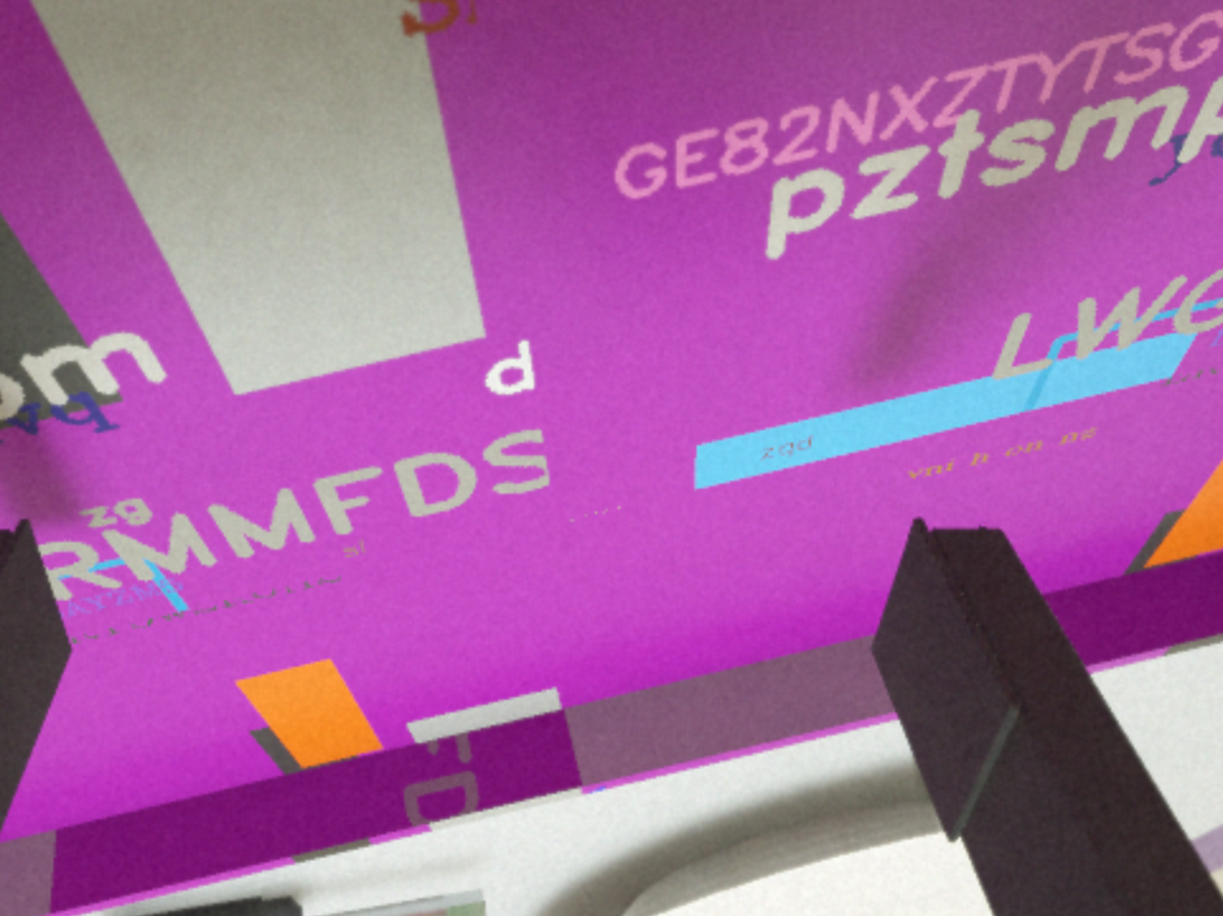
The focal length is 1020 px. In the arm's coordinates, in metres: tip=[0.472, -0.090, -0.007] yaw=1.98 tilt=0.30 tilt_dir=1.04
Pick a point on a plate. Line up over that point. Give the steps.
Plate: at (822, 899)
Where the gripper would land: (440, 436)
Gap right in the image ≈ 0.127 m
Gap up in the image ≈ -0.299 m
Image right, in the arm's axes = (cos(yaw), sin(yaw)) = (cos(1.98), sin(1.98)) = (-0.398, 0.917)
Image up, in the arm's axes = (-sin(yaw), cos(yaw)) = (-0.917, -0.398)
Move = gap right × image right + gap up × image up = 0.127 × (-0.398, 0.917) + (-0.299) × (-0.917, -0.398) = (0.224, 0.235) m
Goal = tip + move = (0.472, -0.090) + (0.224, 0.235) = (0.696, 0.145) m
Length of the move = √(0.224² + 0.235²) = 0.325 m
Already lined up (within 0.02 m)? 0.325 ≥ 0.02, so no
